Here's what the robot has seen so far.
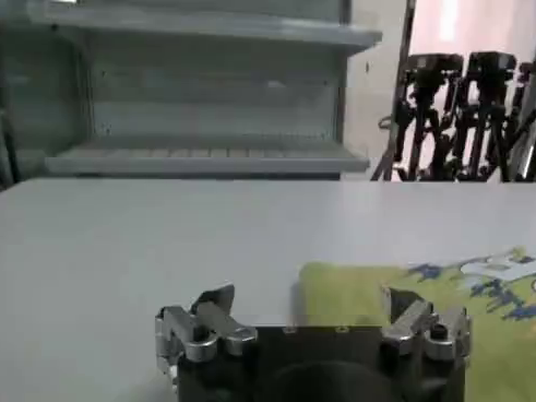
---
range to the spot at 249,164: 103 centimetres.
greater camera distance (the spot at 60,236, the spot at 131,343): The spot at 60,236.
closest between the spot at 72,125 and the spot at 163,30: The spot at 163,30.
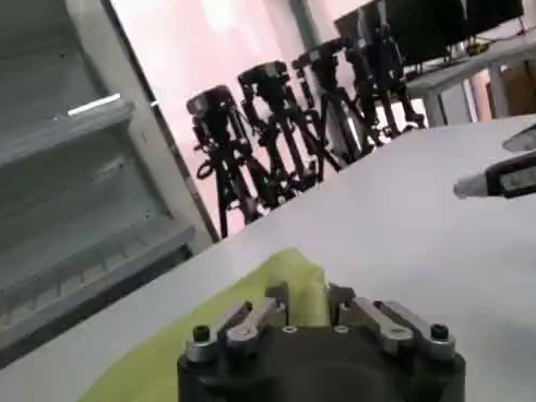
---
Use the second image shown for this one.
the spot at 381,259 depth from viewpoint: 36 centimetres.
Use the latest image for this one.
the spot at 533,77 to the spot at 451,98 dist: 52 centimetres.
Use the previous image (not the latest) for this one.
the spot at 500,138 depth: 134 centimetres.
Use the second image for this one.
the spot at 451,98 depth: 251 centimetres.
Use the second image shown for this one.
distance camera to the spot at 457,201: 41 centimetres.
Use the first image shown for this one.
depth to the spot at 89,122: 125 centimetres.
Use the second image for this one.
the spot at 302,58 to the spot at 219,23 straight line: 50 centimetres.
